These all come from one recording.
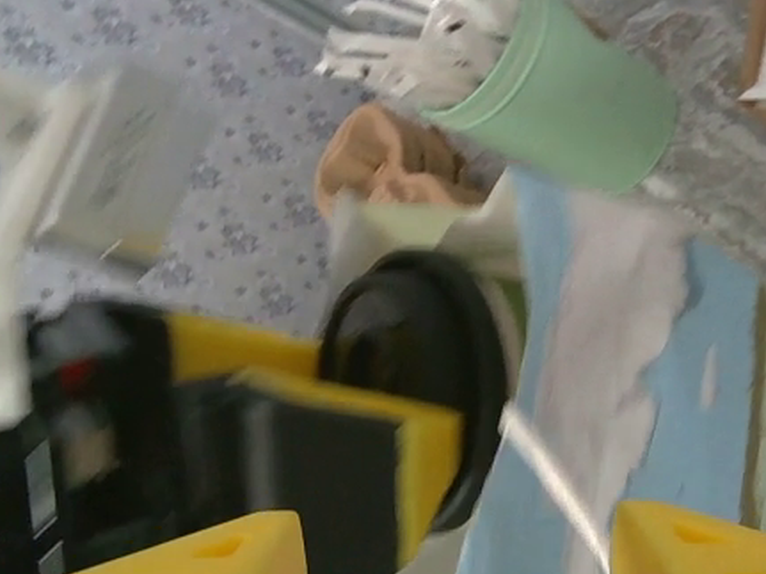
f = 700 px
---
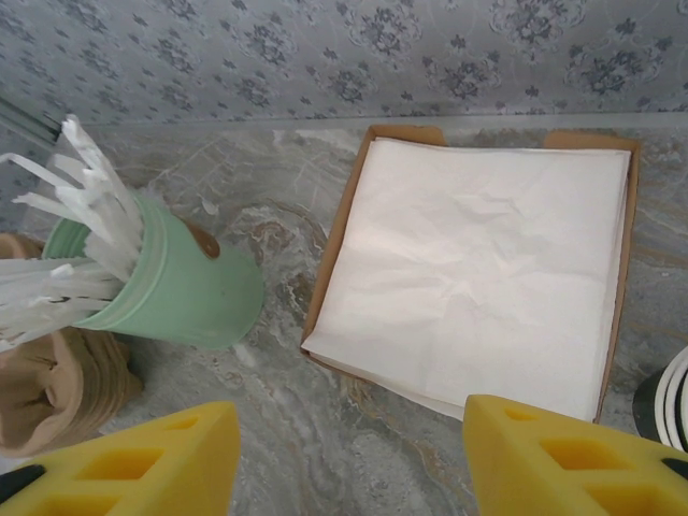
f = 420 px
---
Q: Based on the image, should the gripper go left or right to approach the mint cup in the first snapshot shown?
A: Right
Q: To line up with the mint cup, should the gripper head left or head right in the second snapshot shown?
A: Left
